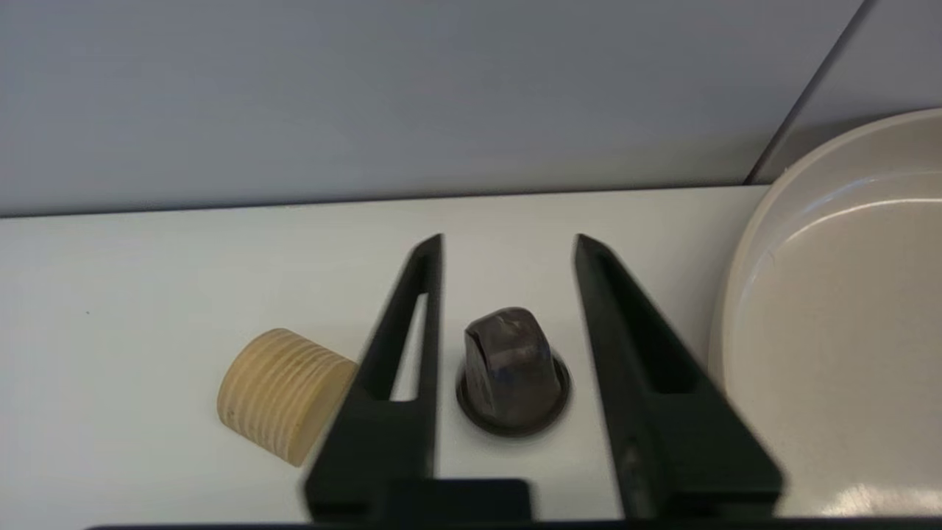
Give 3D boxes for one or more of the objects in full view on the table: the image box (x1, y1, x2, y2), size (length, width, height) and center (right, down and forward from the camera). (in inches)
1. dark metallic knob: [457, 308, 570, 437]; [1.4, 1.3, 1.0]; [0.5, 1.4, 5.9] in
2. ridged wooden cylinder: [217, 328, 358, 467]; [1.4, 1.3, 0.7]; [-2.4, 1.7, 6.2] in

